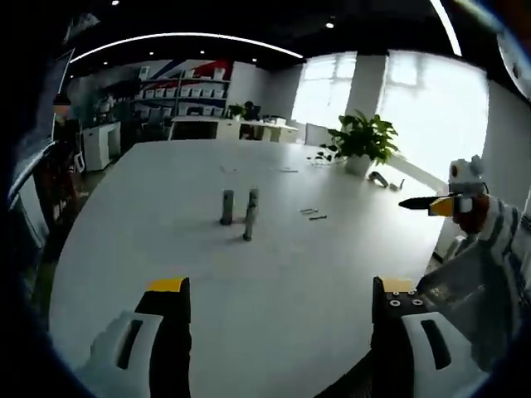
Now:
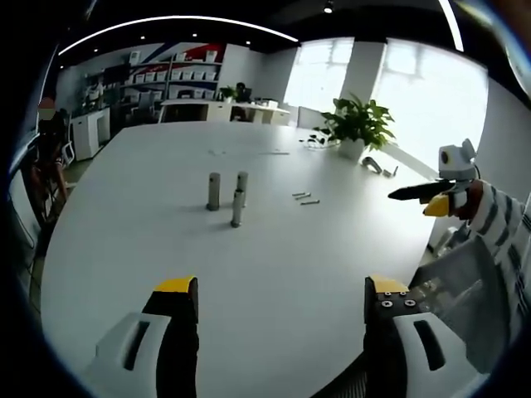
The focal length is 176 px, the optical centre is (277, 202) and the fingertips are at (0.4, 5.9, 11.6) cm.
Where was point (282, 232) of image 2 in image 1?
[291, 246]
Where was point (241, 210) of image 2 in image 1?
[252, 224]
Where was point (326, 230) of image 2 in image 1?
[333, 243]
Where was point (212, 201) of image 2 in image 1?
[226, 216]
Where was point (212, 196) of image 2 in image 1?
[226, 212]
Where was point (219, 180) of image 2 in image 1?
[232, 197]
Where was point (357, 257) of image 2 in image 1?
[364, 267]
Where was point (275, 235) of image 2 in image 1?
[284, 249]
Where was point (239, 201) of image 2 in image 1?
[251, 216]
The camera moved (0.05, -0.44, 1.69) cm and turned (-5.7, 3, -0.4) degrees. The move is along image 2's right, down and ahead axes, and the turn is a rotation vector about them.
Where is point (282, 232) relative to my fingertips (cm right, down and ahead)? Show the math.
In image 1: (291, 246)
Lens distortion: small
Corrected for the turn = (291, 246) rotated by (5.7, -3, 0.4) degrees = (281, 228)
Parallax in y = 228 - 232 = -4 px, too small to triangulate
Depth by eye ≈ 29.2 cm
Right of the camera = (x - centre x) * depth / focal length = (282 - 277) * 29.2 / 176 = 0.8 cm
Down from the camera = (y - centre y) * depth / focal length = (232 - 202) * 29.2 / 176 = 5.0 cm
Offset = (right, down, depth) - fingertips = (0.8, 5.0, 29.2) - (0.4, 5.9, 11.6) = (0.4, -0.9, 17.6) cm
Is that point where the fingertips would close? no
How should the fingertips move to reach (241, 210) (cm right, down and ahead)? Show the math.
In image 1: (252, 224)
Lens distortion: small
Corrected for the turn = (252, 224) rotated by (5.7, -3, 0.4) degrees = (243, 206)
Parallax in y = 206 - 210 = -4 px, too small to triangulate
Depth by eye ≈ 26.9 cm
Right of the camera ≈ -5.7 cm
Down from the camera ≈ 1.2 cm
Offset = (right, down, depth) - fingertips = (-5.7, 1.2, 26.9) - (0.4, 5.9, 11.6) = (-6.1, -4.7, 15.3) cm
Is that point where the fingertips would close? no
